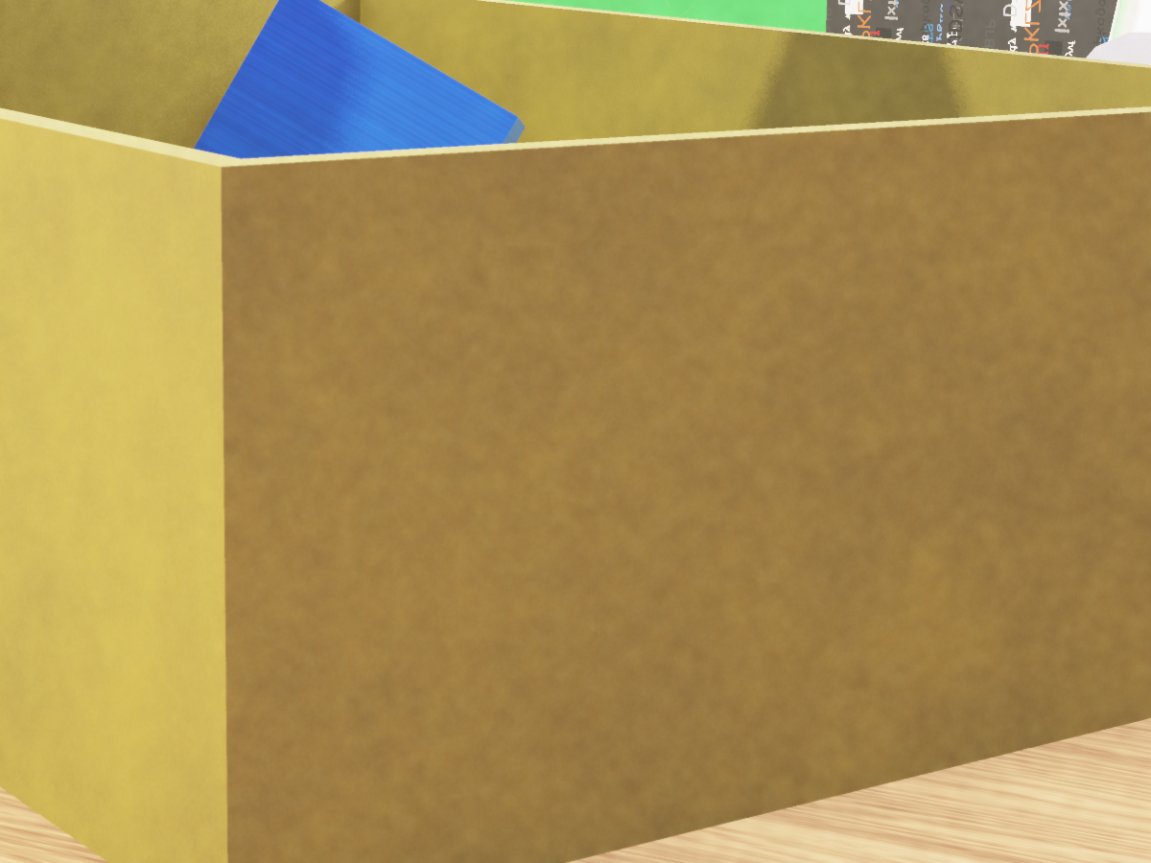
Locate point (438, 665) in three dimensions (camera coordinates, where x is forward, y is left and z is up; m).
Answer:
(0.602, 0.031, -0.053)

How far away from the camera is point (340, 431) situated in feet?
1.886

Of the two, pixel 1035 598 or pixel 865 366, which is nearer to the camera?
pixel 865 366

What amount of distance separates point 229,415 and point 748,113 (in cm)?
49.4

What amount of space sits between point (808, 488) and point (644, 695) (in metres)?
0.066

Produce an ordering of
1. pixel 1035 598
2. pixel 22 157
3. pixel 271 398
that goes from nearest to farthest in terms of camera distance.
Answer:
pixel 271 398 → pixel 22 157 → pixel 1035 598

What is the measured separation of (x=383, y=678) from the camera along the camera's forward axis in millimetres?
593

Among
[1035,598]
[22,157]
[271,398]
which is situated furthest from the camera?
[1035,598]

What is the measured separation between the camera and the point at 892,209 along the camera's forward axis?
0.657m

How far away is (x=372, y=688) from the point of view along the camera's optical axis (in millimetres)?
592

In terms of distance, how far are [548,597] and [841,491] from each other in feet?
0.295

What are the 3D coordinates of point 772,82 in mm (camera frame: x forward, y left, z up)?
(1005, -74, 131)

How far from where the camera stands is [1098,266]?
703 mm

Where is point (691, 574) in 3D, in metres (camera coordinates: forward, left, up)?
(0.640, -0.028, -0.034)

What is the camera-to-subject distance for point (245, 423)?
561 mm

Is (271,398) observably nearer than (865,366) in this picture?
Yes

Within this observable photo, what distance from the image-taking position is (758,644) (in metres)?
0.657

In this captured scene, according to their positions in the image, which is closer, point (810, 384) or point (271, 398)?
point (271, 398)

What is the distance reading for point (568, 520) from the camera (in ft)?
2.019

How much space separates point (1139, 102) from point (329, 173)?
0.380 meters

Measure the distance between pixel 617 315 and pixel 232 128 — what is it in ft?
0.748

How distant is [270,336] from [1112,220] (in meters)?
0.252

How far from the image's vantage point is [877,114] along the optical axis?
0.959 metres
